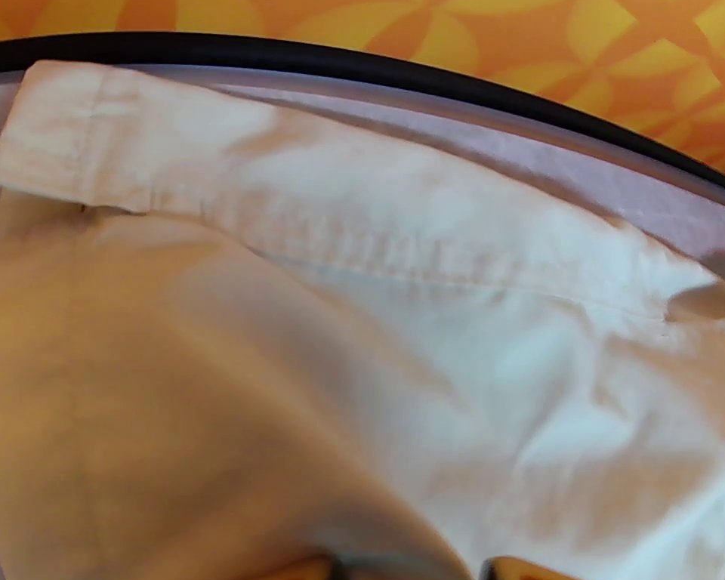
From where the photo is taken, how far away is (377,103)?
14.1 centimetres

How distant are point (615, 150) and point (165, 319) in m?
0.197

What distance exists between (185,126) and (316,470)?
0.264ft

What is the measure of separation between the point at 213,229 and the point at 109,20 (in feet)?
0.220

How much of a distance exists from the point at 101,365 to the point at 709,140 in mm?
288

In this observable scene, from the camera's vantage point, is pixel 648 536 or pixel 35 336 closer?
pixel 35 336

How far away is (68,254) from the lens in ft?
0.303

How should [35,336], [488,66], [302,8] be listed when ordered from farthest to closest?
[488,66], [302,8], [35,336]

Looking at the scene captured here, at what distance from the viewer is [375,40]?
5.35 inches

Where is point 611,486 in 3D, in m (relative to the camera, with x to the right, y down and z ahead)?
(0.075, 0.059, 0.131)

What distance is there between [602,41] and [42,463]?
195mm

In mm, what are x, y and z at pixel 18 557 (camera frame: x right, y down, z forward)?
(-70, 51, 69)

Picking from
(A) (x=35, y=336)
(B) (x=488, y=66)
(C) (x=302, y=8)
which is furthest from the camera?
(B) (x=488, y=66)

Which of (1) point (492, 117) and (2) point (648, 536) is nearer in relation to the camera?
(2) point (648, 536)

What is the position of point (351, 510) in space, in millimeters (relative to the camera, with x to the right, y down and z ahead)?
(-3, 44, 95)

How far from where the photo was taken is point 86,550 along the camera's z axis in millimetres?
77

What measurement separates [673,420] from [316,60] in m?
0.163

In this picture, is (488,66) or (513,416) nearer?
(513,416)

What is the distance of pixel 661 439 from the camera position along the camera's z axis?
14.0 centimetres

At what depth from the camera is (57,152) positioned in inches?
3.65

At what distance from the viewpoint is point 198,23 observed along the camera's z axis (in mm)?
115

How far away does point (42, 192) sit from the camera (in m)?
0.090

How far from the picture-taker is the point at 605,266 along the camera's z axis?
151 millimetres
